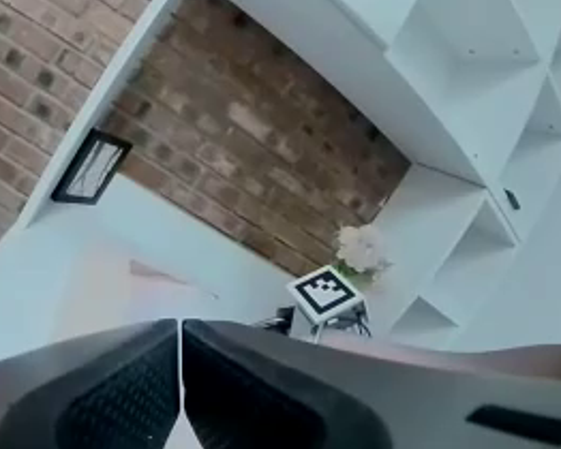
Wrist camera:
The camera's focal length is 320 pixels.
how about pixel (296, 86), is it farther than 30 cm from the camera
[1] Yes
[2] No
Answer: 1
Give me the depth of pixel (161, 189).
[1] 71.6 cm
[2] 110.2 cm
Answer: 1
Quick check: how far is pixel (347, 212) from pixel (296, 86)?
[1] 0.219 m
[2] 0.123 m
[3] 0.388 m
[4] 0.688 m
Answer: 3
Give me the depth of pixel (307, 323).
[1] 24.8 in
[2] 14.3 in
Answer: 2
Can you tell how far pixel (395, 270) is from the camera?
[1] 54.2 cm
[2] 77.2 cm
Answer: 2
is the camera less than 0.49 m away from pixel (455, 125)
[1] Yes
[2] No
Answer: 2
